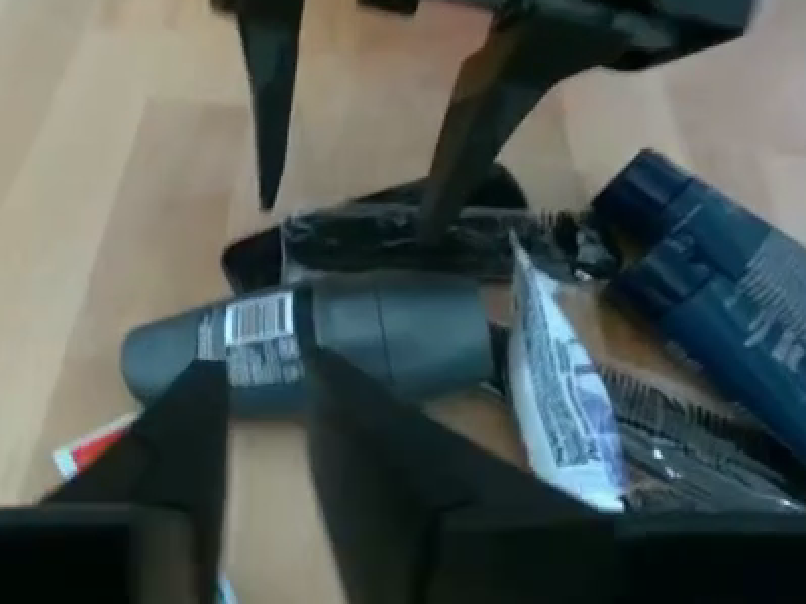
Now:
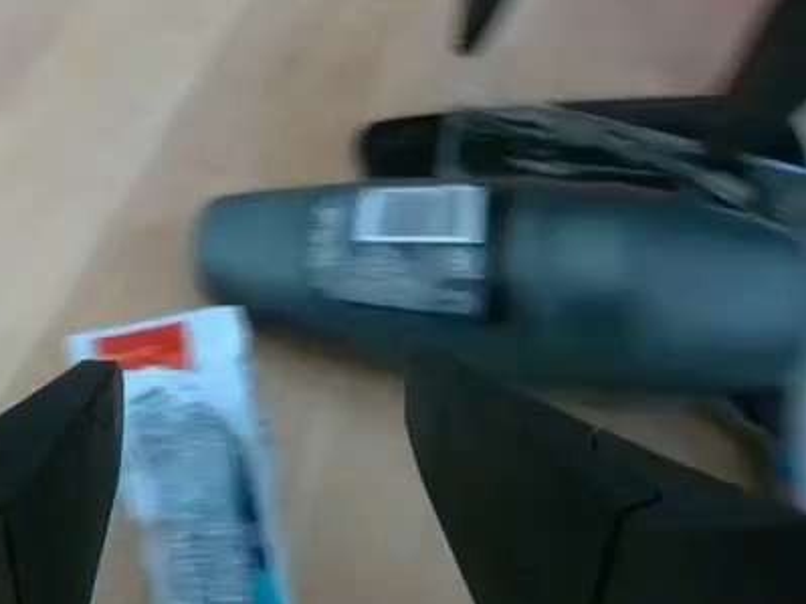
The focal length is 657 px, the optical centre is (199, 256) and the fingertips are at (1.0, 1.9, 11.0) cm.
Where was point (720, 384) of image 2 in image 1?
[471, 378]
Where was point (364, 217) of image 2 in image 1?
[228, 327]
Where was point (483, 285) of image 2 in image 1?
[303, 359]
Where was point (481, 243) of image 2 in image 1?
[292, 333]
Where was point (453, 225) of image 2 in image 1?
[278, 323]
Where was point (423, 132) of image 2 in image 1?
[266, 242]
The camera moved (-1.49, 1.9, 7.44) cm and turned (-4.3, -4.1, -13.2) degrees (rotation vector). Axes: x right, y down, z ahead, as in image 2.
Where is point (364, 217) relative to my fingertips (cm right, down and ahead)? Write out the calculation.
Same point in image 1: (228, 327)
Lens distortion: small
Corrected for the turn = (228, 327) rotated by (4.3, 4.1, 13.2) degrees = (263, 288)
Disparity in x = 263 - 364 = -101 px
Pixels from centre = 263 - 199 = 64 px
Depth = (focal length * move right - pixels from centre * move ahead) / disparity = (657 * (-1.49) - 64 * 7.44) / (-101) = (-978.93 - 476.16) / (-101) = -1455.09 / (-101) = 14.4 cm
Right of the camera = (x - centre x) * depth / focal length = (364 - 199) * 14.4 / 657 = 3.6 cm
Down from the camera = (y - centre y) * depth / focal length = (217 - 256) * 14.4 / 657 = -0.9 cm
From the fingertips = (right, down, depth) - fingertips = (3.6, -0.9, 14.4) - (1.0, 1.9, 11.0) = (2.6, -2.8, 3.4) cm
If I closed now, would that point be between the fingertips? no
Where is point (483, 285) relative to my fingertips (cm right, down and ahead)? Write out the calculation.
Same point in image 1: (303, 359)
Lens distortion: small
Corrected for the turn = (303, 359) rotated by (4.3, 4.1, 13.2) degrees = (329, 337)
Disparity in x = 329 - 483 = -154 px
Pixels from centre = 329 - 199 = 130 px
Depth = (focal length * move right - pixels from centre * move ahead) / disparity = (657 * (-1.49) - 130 * 7.44) / (-154) = (-978.93 - 967.2) / (-154) = -1946.13 / (-154) = 12.6 cm
Right of the camera = (x - centre x) * depth / focal length = (483 - 199) * 12.6 / 657 = 5.4 cm
Down from the camera = (y - centre y) * depth / focal length = (285 - 256) * 12.6 / 657 = 0.6 cm
From the fingertips = (right, down, depth) - fingertips = (5.4, 0.6, 12.6) - (1.0, 1.9, 11.0) = (4.4, -1.3, 1.6) cm
If I closed now, would that point be between the fingertips? no
